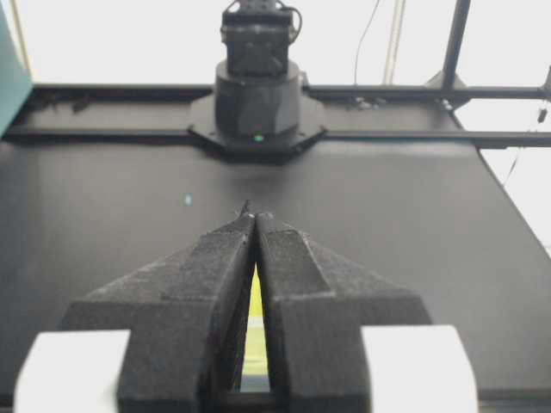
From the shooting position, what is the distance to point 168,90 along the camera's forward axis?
2.508 feet

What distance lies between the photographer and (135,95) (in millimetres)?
764
